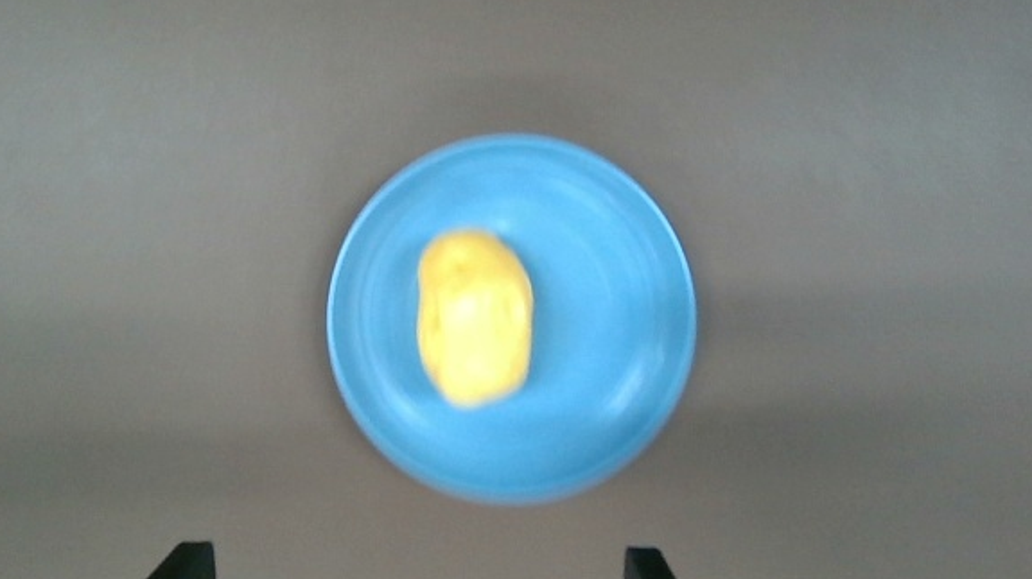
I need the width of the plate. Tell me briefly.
Around 20.3 centimetres, I'd say.
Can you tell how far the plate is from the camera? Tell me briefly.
Depth: 38.8 centimetres.
